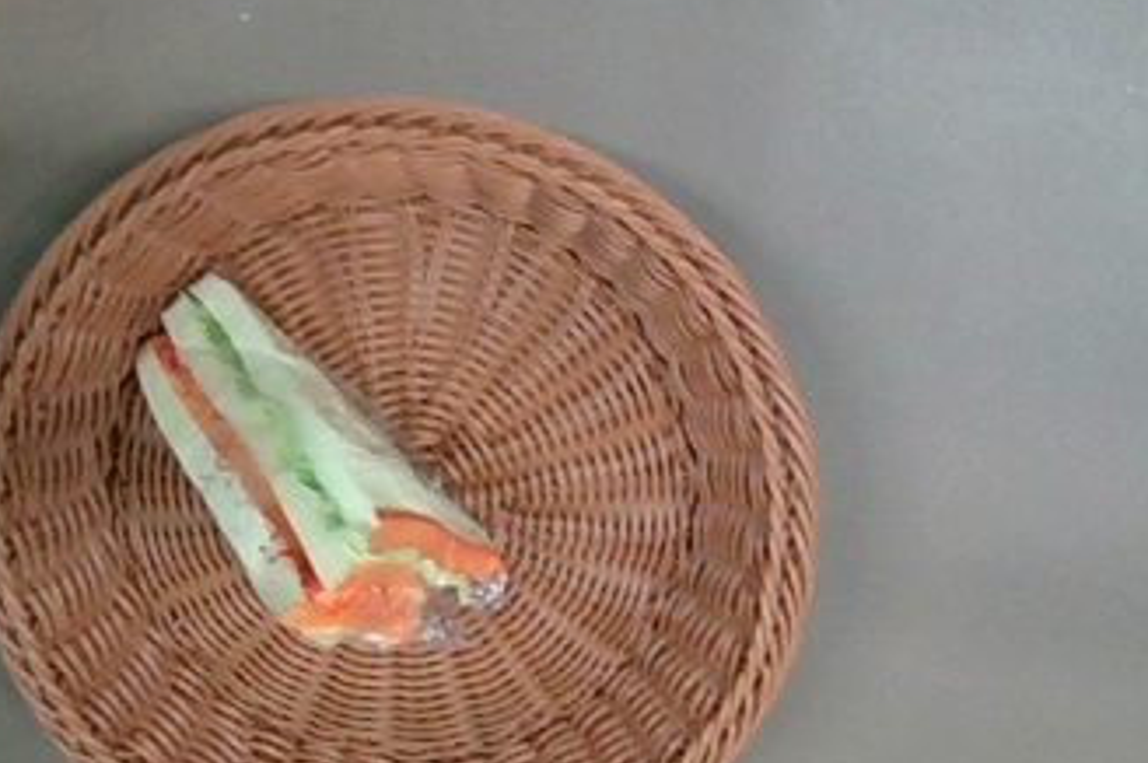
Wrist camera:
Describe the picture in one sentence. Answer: A wrapped sandwich lies in a round brown wicker basket on a plain grey surface.
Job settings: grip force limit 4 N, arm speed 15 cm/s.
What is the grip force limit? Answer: 4 N
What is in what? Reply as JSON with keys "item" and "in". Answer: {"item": "sandwich", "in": "basket"}
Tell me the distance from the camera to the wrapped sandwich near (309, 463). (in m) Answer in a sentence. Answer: The wrapped sandwich near (309, 463) sits about 0.433 metres away.
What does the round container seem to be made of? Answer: Woven wicker
